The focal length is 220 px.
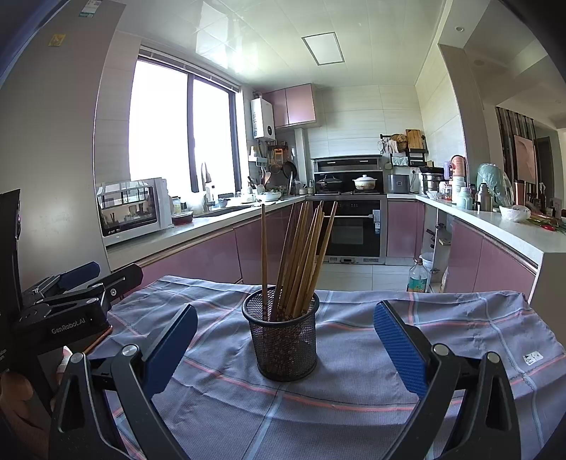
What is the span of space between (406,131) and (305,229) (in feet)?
9.488

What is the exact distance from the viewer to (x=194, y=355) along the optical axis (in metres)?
0.278

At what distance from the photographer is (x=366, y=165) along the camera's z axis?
8.310 ft

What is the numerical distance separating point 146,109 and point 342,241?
2.374 metres

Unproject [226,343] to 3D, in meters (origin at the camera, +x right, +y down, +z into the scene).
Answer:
(-0.090, 0.155, 0.308)

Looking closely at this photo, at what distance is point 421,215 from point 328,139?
5.237 feet

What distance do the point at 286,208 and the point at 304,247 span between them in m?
1.719

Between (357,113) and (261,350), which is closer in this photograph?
(261,350)

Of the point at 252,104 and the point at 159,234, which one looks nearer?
the point at 159,234

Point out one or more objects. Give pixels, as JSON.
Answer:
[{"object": "mesh cup", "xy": [283, 336]}]

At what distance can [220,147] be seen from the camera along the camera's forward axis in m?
2.158

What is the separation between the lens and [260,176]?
254.5 centimetres

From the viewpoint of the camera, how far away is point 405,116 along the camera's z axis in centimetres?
218.9

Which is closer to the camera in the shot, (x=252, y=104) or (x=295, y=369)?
(x=295, y=369)

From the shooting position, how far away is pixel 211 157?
204.2cm

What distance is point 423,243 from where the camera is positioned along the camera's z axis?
5.928 feet

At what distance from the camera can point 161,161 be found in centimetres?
142.1

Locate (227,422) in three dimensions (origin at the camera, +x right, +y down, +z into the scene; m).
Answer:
(-0.062, 0.193, 0.171)
